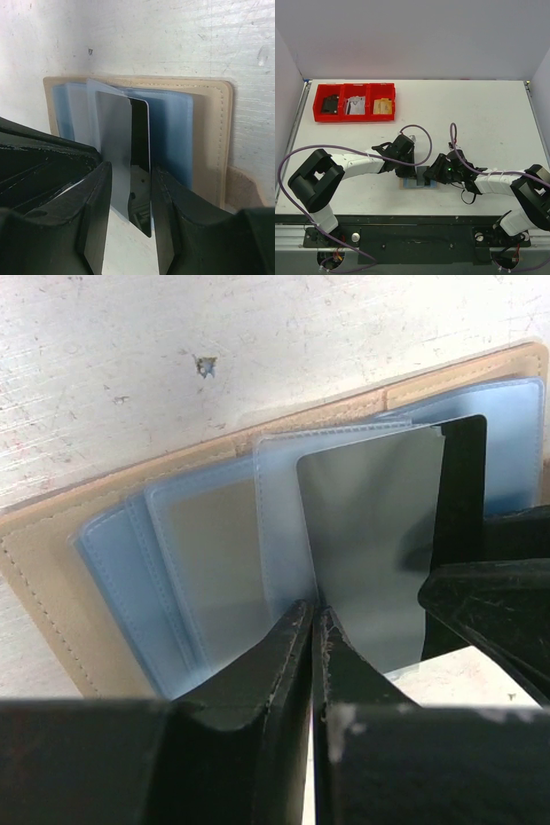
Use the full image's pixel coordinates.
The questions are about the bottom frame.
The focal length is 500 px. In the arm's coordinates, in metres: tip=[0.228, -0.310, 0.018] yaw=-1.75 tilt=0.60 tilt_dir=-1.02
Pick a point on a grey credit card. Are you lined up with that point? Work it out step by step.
Grey credit card: at (374, 539)
Where the gripper would land, going straight down: (300, 597)
Error right in the picture ≈ 0.021 m
Error up in the picture ≈ 0.020 m
Picture right, in the arm's axes = (cos(yaw), sin(yaw)) = (cos(-1.75), sin(-1.75)) = (-0.178, -0.984)
Picture up, in the arm's axes = (-sin(yaw), cos(yaw)) = (0.984, -0.178)
Move = error right × picture right + error up × picture up = 0.021 × (-0.178, -0.984) + 0.020 × (0.984, -0.178) = (0.016, -0.024) m
Target = tip + move = (0.228, -0.310) + (0.016, -0.024) = (0.244, -0.334) m
Distance to move = √(0.016² + (-0.024)²) = 0.029 m
Lined up (within 0.02 m)? 0.029 ≥ 0.02, so no
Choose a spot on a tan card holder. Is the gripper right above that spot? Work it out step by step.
Tan card holder: at (41, 573)
Where the gripper would land, going straight down: (300, 597)
Error right in the picture ≈ -0.067 m
Error up in the picture ≈ 0.027 m
Picture right, in the arm's axes = (cos(yaw), sin(yaw)) = (cos(-1.75), sin(-1.75)) = (-0.178, -0.984)
Picture up, in the arm's axes = (-sin(yaw), cos(yaw)) = (0.984, -0.178)
Move = error right × picture right + error up × picture up = -0.067 × (-0.178, -0.984) + 0.027 × (0.984, -0.178) = (0.038, 0.061) m
Target = tip + move = (0.228, -0.310) + (0.038, 0.061) = (0.266, -0.249) m
Distance to move = √(0.038² + 0.061²) = 0.072 m
Lined up (within 0.02 m)? 0.072 ≥ 0.02, so no
